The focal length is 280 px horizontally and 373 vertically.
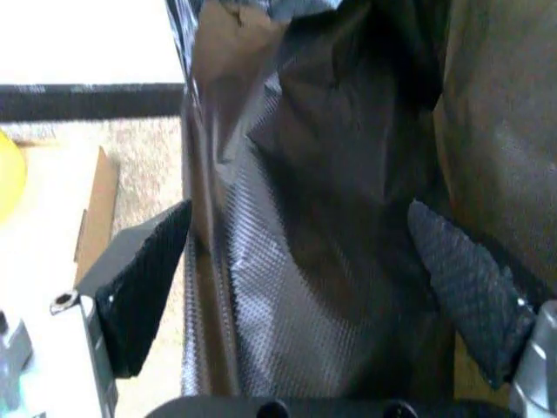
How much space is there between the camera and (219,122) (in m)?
0.120

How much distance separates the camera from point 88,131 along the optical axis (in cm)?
41.9

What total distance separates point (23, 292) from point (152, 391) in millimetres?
150

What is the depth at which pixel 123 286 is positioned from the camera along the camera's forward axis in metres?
0.076

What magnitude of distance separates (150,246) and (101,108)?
408mm

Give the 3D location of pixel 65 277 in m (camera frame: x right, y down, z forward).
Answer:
(-0.220, 0.052, 0.292)

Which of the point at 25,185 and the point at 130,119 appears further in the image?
the point at 130,119

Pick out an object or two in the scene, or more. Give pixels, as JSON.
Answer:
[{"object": "sheet", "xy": [322, 219]}]

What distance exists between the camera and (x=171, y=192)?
39.7 centimetres

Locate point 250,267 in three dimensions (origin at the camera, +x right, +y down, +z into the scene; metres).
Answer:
(-0.009, 0.015, 0.097)

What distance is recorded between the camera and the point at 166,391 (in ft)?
1.029

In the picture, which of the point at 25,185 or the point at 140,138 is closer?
the point at 25,185

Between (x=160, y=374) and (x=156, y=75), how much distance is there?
291mm

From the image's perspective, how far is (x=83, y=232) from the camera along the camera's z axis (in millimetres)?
311

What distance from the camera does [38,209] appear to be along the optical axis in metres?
0.313

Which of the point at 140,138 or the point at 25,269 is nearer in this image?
the point at 25,269

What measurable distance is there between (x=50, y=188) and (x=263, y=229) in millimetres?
344

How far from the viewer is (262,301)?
0.312 feet
